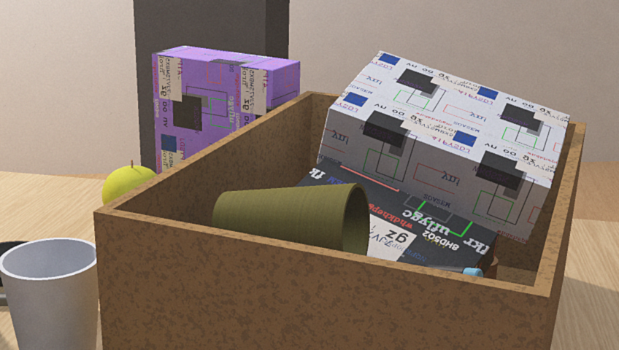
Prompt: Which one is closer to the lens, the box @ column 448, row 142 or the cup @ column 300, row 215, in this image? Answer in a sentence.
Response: The cup sits closer.

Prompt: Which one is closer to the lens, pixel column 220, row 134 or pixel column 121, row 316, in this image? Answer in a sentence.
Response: Pixel column 121, row 316 sits closer.

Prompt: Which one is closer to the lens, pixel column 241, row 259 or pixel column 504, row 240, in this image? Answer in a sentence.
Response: Pixel column 241, row 259 sits closer.

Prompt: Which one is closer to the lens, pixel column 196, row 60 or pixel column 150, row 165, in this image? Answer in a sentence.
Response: Pixel column 196, row 60 sits closer.

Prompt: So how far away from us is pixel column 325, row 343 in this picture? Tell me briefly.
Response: 49.9 cm.

